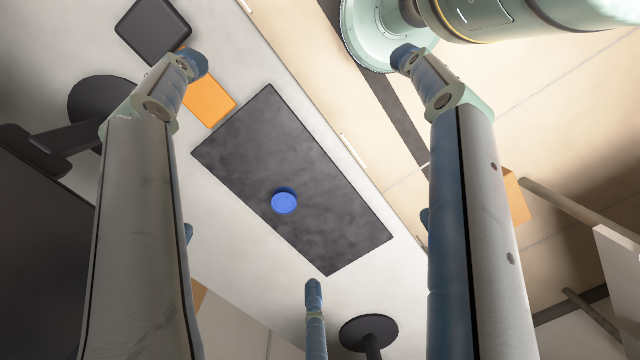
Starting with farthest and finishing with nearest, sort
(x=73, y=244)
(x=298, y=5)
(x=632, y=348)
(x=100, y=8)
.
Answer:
(x=632, y=348)
(x=298, y=5)
(x=100, y=8)
(x=73, y=244)

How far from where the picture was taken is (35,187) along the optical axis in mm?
337

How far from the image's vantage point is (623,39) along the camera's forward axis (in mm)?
1268

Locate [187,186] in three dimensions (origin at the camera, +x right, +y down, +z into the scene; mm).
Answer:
(-375, 18, 670)

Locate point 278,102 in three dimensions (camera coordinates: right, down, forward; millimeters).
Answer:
(-100, -187, 569)

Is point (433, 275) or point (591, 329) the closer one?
point (433, 275)

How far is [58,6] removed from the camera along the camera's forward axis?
47.8 centimetres

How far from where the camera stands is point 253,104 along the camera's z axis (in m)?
0.568

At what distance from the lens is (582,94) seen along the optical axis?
1.386m

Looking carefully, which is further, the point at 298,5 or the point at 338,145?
the point at 298,5

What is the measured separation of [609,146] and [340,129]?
178.3 cm

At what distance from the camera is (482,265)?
0.039 m

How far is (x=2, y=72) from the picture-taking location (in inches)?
20.56

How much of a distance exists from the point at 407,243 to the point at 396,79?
0.910m

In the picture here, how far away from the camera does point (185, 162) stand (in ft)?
2.094

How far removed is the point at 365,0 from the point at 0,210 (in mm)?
1106

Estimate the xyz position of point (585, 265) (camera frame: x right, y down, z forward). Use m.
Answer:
(2.300, 0.741, 2.050)

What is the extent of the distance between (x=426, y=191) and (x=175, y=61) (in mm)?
1720

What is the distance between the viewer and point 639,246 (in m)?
1.010

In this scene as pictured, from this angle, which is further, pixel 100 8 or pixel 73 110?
pixel 73 110

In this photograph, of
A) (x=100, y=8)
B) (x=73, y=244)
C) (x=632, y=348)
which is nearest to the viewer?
(x=73, y=244)

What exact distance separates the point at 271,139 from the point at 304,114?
106 mm

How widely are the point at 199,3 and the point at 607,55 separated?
6.639 ft
